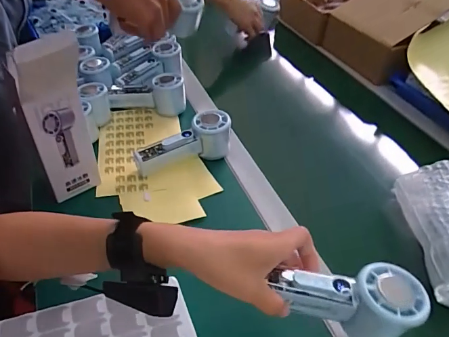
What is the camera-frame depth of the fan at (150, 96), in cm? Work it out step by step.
Edge pixels: (108, 95), (185, 95)
True size parallel to the image plane: about 14.0 cm
Apparent size = 185 - 108 = 77 px
Focal length: about 390 px
Depth = focal length * true size / apparent size = 390 * 14.0 / 77 = 70.9 cm
